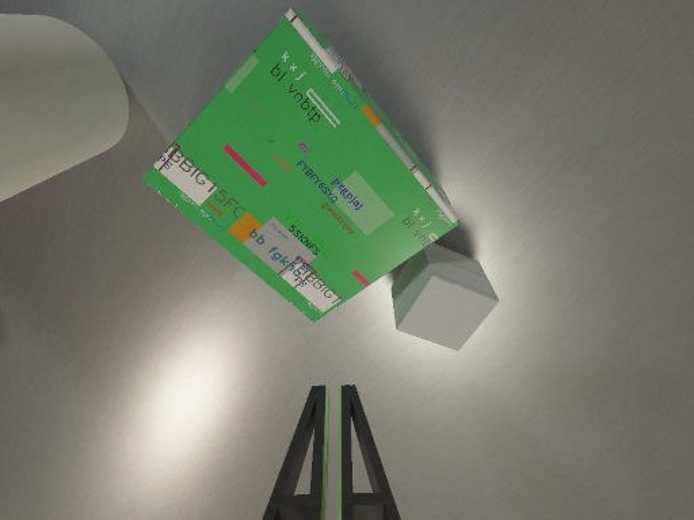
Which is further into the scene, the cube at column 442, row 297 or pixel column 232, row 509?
Pixel column 232, row 509.
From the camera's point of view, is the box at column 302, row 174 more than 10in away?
No.
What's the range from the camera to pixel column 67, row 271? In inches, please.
Around 10.0in.
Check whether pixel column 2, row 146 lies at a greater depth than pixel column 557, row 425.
No.
